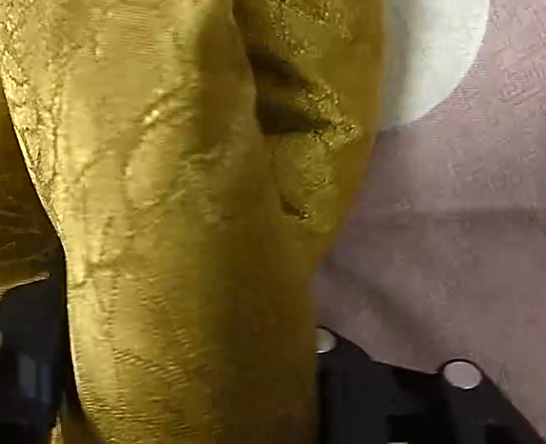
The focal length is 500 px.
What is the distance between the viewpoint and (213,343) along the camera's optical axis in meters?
0.071

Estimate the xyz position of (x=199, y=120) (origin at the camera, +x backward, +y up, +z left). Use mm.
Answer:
(-69, 14, 10)

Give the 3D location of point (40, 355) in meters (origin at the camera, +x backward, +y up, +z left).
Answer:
(-0.074, -0.023, 0.036)

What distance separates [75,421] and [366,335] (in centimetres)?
6.4

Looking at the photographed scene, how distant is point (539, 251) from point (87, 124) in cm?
9.3

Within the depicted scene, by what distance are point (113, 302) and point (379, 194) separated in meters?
0.061

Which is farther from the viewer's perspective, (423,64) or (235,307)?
(423,64)

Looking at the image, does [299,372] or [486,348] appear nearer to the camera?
[299,372]

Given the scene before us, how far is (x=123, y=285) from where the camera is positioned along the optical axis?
0.230 ft

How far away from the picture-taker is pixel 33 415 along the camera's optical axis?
0.066 meters

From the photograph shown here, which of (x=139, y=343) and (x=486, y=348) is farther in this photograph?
(x=486, y=348)

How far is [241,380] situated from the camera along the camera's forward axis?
0.237ft

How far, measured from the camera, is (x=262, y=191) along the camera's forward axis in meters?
0.075

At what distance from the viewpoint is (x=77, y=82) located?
2.74 inches

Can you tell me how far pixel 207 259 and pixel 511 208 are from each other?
0.067m

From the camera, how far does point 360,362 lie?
8.5cm

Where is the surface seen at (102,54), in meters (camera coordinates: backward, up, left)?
(-0.068, 0.025, 0.025)

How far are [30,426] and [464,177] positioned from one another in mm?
92

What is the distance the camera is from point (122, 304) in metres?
0.070

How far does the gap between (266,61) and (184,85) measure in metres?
0.024

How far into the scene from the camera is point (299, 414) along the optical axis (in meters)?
0.075
